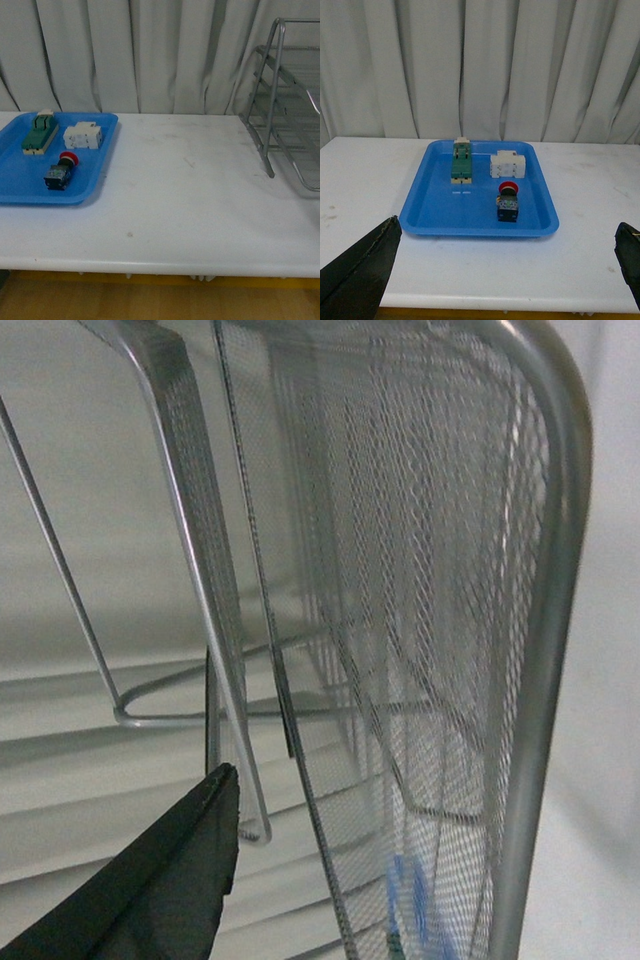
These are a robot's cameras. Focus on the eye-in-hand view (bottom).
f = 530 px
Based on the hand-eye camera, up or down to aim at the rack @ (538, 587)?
up
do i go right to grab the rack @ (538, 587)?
yes
